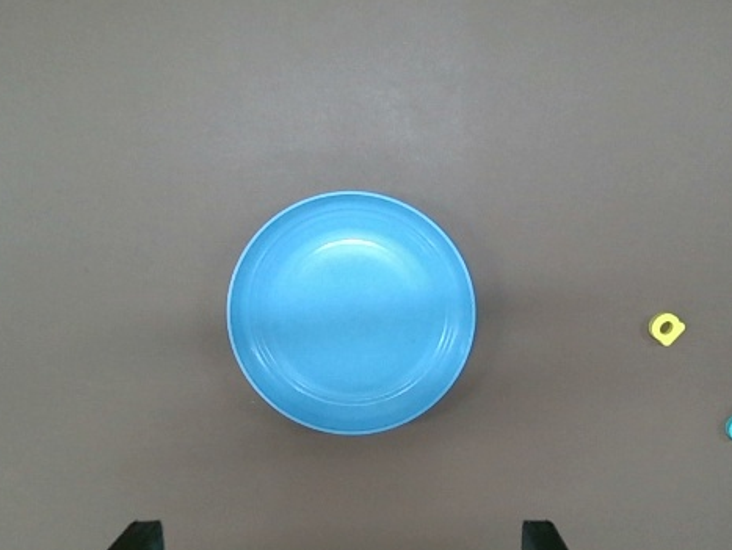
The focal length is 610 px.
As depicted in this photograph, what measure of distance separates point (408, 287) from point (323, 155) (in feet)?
0.413

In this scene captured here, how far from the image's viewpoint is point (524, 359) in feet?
1.677

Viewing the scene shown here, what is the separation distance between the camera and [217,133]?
1.612ft

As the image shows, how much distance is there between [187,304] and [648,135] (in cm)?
40.1

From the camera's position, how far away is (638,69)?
48.3 cm

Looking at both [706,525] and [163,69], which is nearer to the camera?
[163,69]

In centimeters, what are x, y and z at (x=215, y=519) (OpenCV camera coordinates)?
(-13.3, 21.6, 52.9)

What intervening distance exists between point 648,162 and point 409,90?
20.3 cm

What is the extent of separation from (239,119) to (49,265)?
0.197 meters

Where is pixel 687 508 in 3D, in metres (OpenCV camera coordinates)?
(0.289, 0.210, 0.526)

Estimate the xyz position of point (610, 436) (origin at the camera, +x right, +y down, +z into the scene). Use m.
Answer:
(0.214, 0.141, 0.519)

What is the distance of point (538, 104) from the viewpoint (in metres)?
0.487

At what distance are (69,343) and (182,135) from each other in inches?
7.81

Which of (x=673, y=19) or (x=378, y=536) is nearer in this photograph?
(x=673, y=19)

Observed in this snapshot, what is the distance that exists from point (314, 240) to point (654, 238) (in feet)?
0.923

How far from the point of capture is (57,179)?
496 mm

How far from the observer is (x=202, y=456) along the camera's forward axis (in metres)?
0.522

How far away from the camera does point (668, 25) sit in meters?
0.479

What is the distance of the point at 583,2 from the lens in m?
0.478

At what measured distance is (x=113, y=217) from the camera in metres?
0.499

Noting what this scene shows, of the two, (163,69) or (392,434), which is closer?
(163,69)
